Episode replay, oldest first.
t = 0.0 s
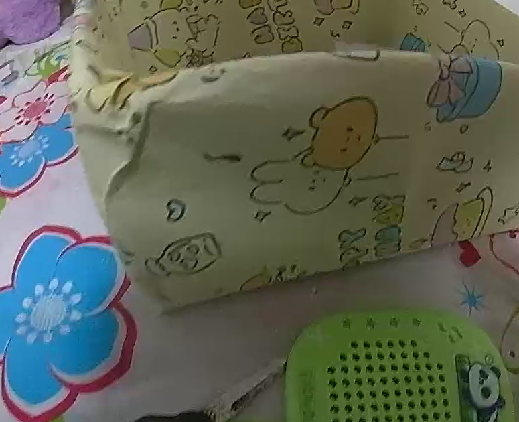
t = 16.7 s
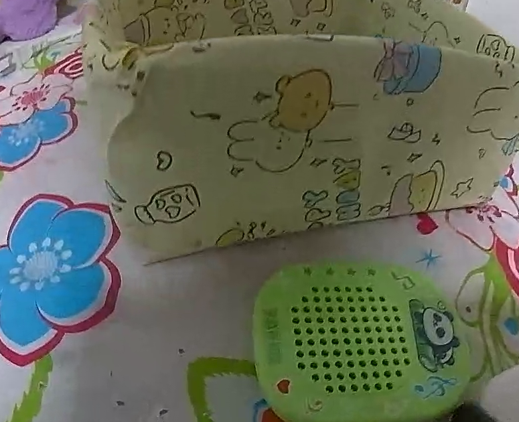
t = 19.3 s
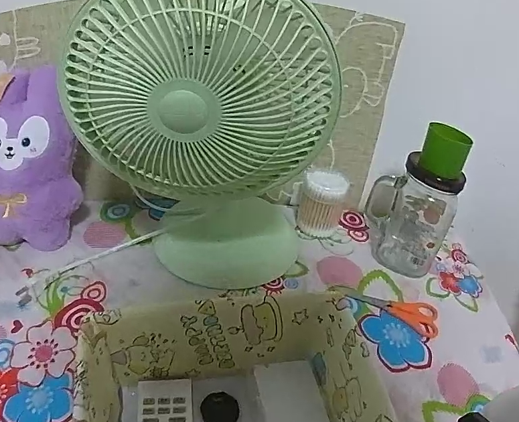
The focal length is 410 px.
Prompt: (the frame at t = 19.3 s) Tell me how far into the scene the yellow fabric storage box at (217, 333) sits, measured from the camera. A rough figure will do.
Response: 0.30 metres

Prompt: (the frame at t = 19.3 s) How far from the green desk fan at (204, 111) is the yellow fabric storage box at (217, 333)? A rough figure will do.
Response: 0.16 metres

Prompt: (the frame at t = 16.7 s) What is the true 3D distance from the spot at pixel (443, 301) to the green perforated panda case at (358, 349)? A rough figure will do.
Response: 0.05 metres

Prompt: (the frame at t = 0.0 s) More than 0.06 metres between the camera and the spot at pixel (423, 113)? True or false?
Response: True

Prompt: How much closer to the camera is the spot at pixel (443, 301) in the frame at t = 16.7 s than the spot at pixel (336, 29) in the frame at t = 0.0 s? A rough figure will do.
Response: 0.07 metres

